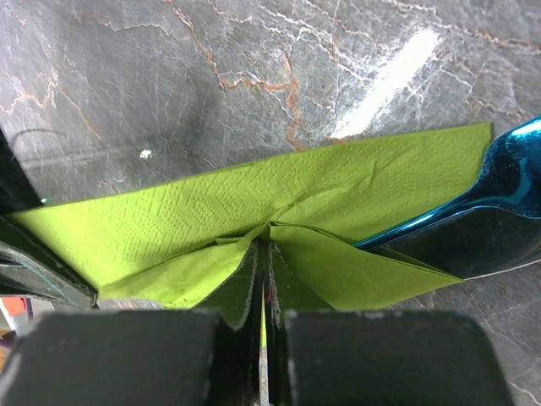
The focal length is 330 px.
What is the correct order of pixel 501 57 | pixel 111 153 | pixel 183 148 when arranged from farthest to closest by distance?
pixel 111 153 > pixel 183 148 > pixel 501 57

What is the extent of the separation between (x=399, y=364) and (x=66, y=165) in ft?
1.047

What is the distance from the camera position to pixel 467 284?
104 mm

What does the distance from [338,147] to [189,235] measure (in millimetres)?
75

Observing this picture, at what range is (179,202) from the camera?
5.37 inches

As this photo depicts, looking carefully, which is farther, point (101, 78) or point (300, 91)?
point (101, 78)

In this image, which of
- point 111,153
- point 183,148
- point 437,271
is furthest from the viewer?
point 111,153

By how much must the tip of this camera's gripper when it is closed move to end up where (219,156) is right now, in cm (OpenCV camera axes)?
(-2.2, -4.4, 1.0)

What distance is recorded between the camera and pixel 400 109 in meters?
0.102

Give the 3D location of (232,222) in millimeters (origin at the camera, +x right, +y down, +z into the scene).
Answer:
(-16, 8, 140)

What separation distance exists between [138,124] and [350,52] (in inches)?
5.39

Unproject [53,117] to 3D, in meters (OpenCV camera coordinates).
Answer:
(-0.179, -0.071, 0.272)

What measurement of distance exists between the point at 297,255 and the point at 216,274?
0.149 feet

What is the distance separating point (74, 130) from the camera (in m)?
0.253

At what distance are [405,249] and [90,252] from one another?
13.7 cm

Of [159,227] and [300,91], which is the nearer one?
[300,91]

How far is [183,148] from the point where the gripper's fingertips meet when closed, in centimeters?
7.1

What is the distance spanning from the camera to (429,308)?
0.114m

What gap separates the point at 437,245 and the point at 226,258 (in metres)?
0.087

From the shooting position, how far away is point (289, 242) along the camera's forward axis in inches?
5.29

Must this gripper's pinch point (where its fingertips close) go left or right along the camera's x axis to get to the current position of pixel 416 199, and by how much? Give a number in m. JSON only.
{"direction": "right", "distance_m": 0.049}

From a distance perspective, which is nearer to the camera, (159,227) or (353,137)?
(353,137)

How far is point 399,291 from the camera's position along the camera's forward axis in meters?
0.114

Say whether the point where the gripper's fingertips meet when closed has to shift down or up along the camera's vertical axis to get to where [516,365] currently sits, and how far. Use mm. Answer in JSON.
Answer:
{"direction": "down", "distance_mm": 29}

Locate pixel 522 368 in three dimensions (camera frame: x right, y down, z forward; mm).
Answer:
(78, 50, 100)

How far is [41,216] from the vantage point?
14.3 centimetres

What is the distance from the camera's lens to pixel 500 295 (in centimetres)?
9.8
